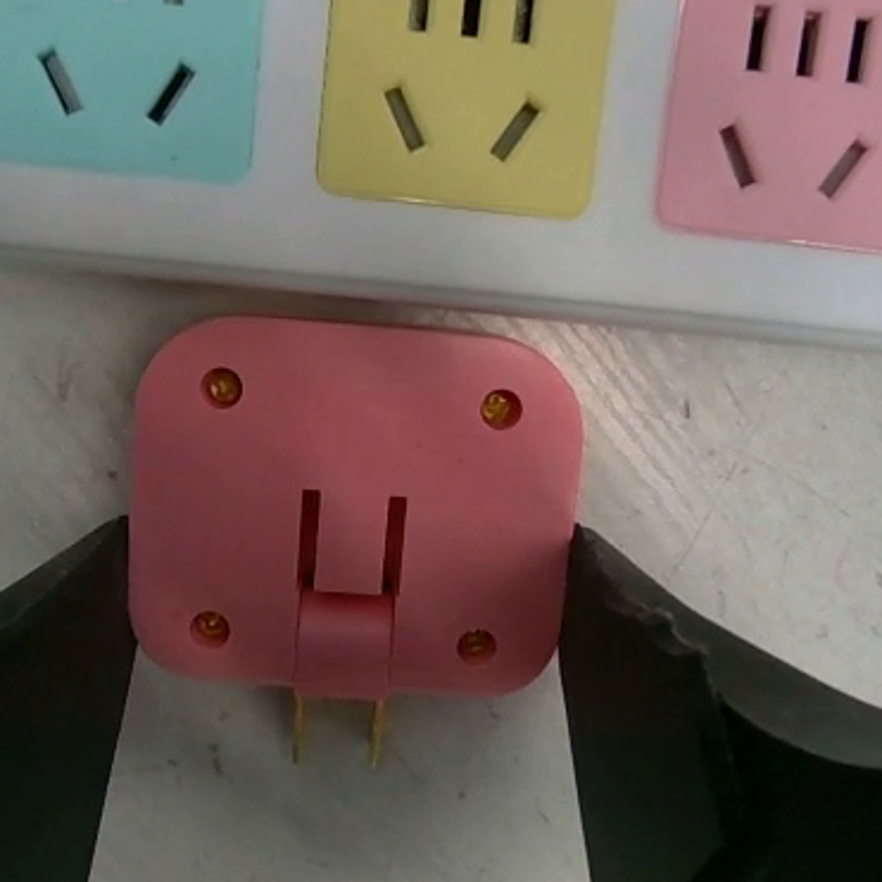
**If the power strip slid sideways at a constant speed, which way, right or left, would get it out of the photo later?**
left

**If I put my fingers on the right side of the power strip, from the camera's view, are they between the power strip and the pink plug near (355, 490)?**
no

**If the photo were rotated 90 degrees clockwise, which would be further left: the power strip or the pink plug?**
the pink plug

